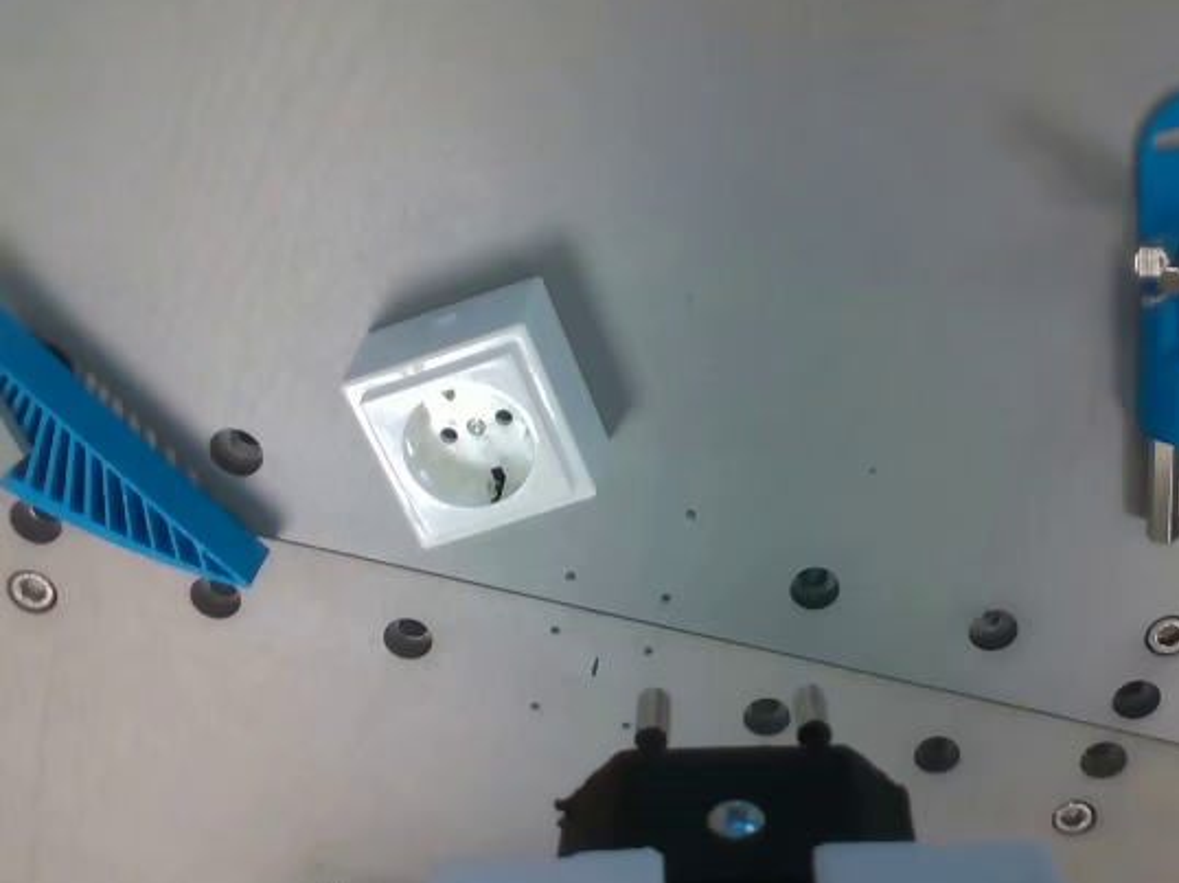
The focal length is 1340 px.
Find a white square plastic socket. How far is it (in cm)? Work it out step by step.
Position in the image: (470, 397)
Opposite edges: (440, 309), (510, 519)
Span in pixels = sqrt((510 - 440)**2 + (519 - 309)**2) = 221 px
Actual span ~ 7.1 cm
Depth = focal length * actual span / span in pixels = 1340 * 7.1 / 221 = 43.0 cm
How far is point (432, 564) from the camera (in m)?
0.484
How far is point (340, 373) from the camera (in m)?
0.450
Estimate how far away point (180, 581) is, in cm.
48.8
